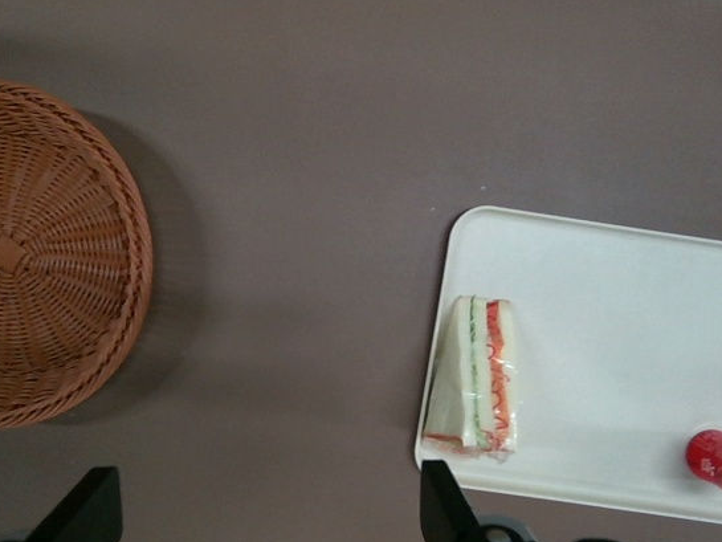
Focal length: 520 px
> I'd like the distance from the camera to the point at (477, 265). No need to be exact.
481 mm
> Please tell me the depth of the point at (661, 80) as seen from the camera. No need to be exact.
481 mm
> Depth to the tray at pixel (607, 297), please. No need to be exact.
484 mm
